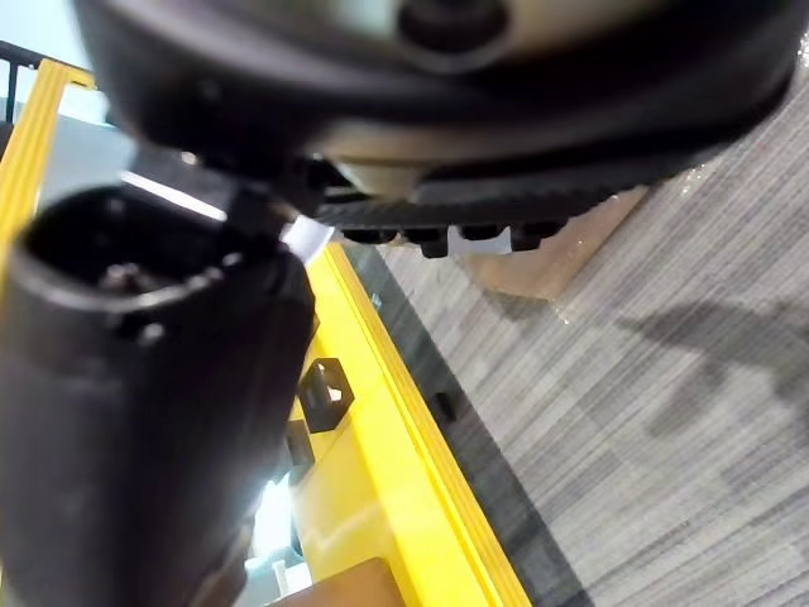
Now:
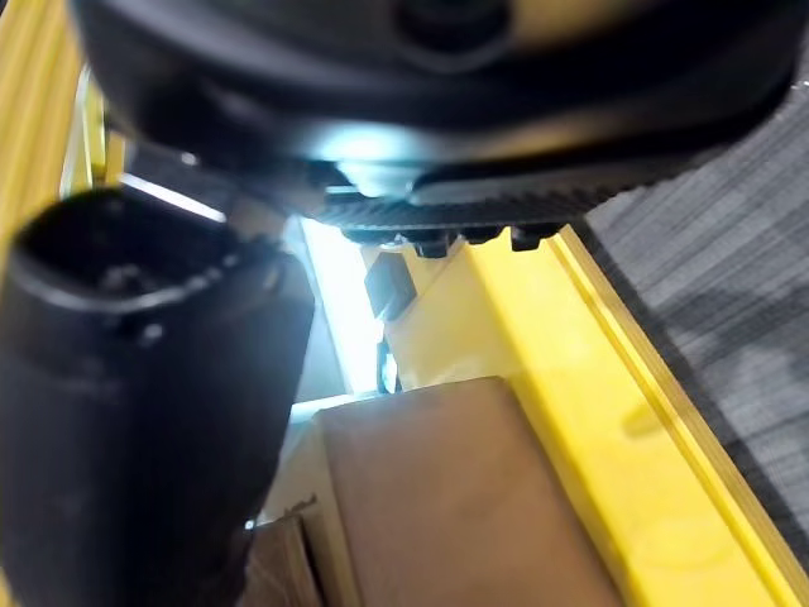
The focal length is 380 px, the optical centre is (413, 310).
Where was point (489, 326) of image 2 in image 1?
[369, 495]
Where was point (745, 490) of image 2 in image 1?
out of view
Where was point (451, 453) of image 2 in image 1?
out of view
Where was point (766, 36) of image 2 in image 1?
on the gripper
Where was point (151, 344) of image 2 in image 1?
on the gripper
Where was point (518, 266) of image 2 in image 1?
[383, 445]
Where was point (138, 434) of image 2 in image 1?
on the gripper
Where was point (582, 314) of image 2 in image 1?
[425, 490]
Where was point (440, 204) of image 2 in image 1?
on the gripper
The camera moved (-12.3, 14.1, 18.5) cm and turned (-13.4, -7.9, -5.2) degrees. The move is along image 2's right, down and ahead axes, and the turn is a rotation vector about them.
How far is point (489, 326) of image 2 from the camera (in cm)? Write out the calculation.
In image 1: (369, 495)
Lens distortion: small
Corrected for the turn = (369, 495) rotated by (13.4, 7.9, 5.2) degrees = (412, 392)
Shift in x = 412 - 489 = -77 px
Pixels from centre = 412 - 413 = -1 px
Depth = (focal length * move right - pixels from centre * move ahead) / shift = (380 * (-12.3) - (-1) * 18.5) / (-77) = (-4674 - (-18.5)) / (-77) = -4655.5 / (-77) = 60.5 cm
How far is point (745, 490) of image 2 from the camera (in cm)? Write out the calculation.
In image 1: out of view, so can't triangulate
Estimated depth: about 36.9 cm
